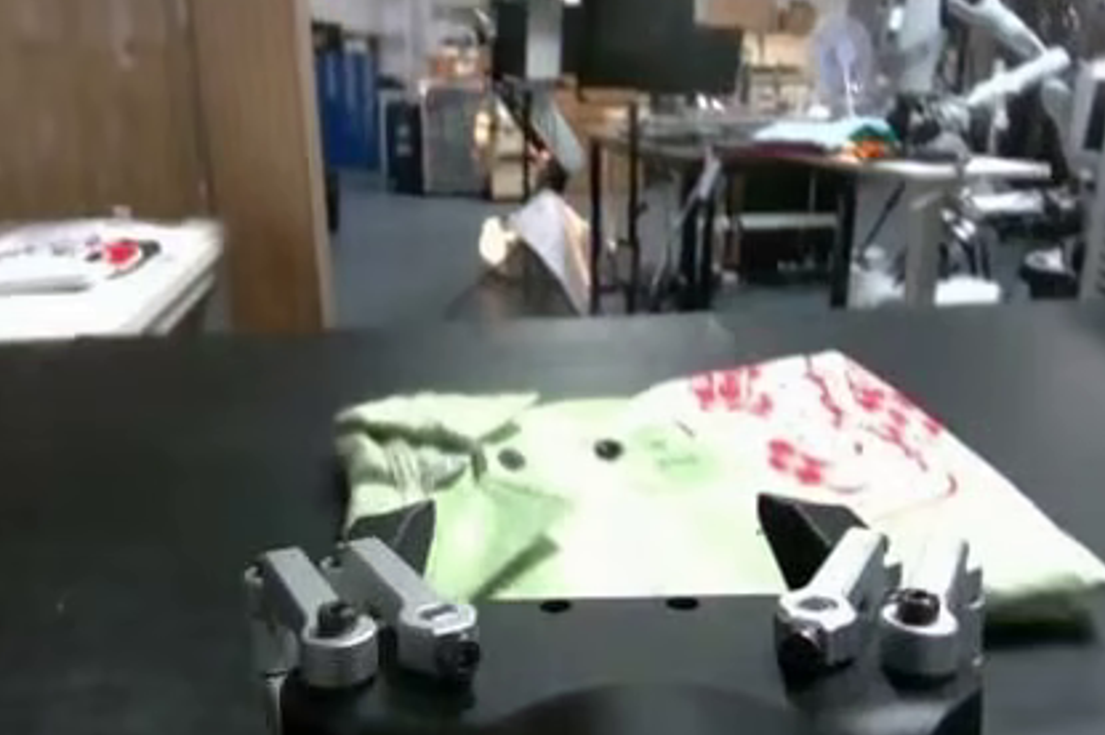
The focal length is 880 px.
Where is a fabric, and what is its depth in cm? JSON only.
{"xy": [592, 493], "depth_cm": 38.1}
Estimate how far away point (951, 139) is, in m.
2.68
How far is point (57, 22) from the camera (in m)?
1.30
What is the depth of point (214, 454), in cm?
48.6
